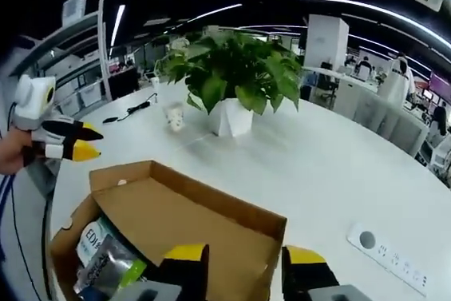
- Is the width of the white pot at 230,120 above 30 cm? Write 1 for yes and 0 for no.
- 0
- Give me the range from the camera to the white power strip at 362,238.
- 24.6 cm
